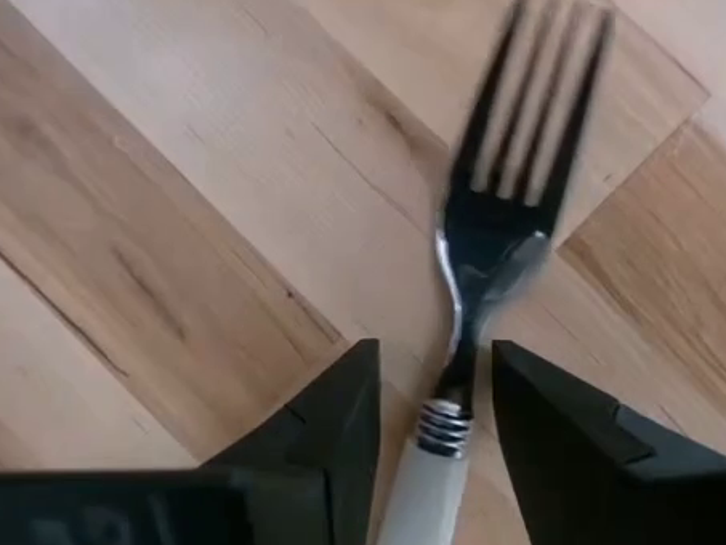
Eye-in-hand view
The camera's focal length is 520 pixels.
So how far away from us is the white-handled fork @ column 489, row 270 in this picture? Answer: 0.107 m
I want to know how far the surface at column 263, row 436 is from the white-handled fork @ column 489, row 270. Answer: 0.060 m
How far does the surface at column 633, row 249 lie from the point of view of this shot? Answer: 0.103 m
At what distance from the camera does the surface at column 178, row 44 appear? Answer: 0.115 m
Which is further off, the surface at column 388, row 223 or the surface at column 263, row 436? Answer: the surface at column 388, row 223
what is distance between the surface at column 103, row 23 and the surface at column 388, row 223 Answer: 0.077 m
